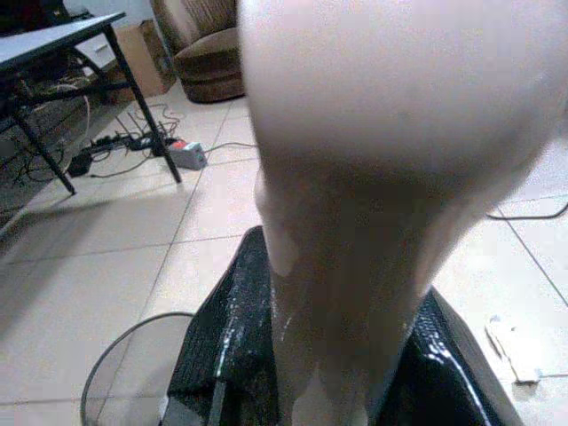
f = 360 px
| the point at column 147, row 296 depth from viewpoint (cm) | 104.6 |
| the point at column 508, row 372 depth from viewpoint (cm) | 71.2 |
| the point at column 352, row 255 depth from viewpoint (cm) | 6.2 |
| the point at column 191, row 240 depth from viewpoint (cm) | 120.8 |
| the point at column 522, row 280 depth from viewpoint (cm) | 85.6 |
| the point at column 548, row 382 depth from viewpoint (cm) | 68.8 |
